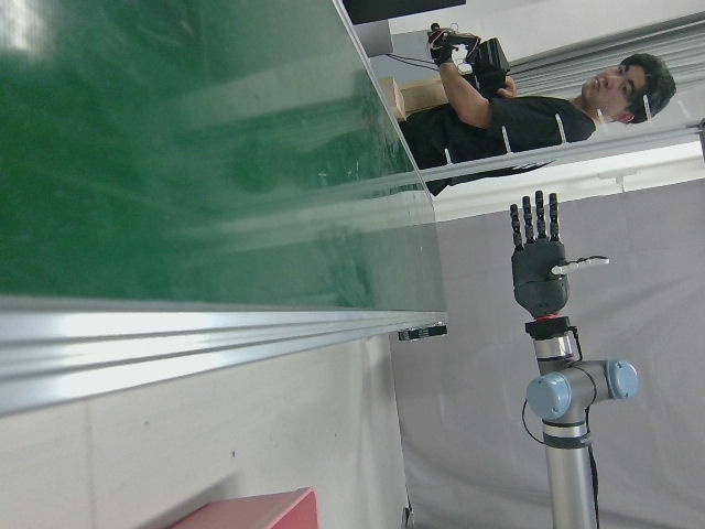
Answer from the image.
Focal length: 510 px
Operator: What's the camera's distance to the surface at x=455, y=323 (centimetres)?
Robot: 142.2 centimetres
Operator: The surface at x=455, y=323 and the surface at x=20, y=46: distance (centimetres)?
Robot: 138.1 centimetres
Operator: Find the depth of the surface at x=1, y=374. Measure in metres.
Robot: 0.091 metres
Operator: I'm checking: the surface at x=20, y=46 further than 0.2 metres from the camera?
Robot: no
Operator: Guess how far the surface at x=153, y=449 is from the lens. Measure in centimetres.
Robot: 43.0 centimetres
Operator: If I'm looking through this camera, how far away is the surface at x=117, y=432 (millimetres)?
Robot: 392 millimetres
